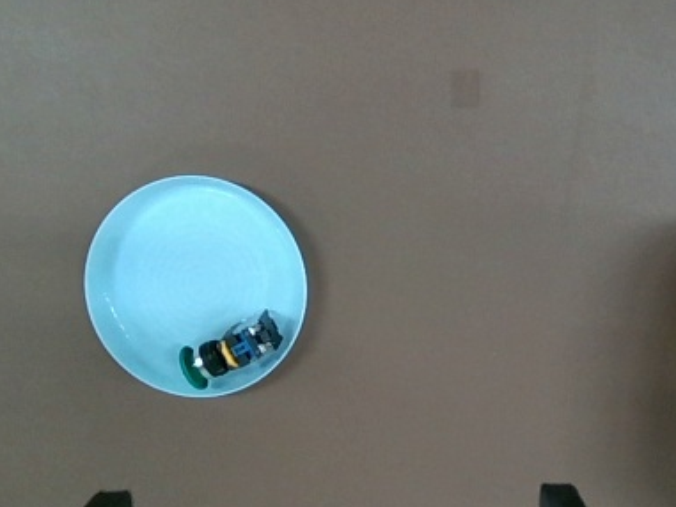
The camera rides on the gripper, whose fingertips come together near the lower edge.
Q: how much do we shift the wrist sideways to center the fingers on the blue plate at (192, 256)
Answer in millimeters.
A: left: 152 millimeters
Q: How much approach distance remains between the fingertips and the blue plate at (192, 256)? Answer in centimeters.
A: about 41.5 centimeters
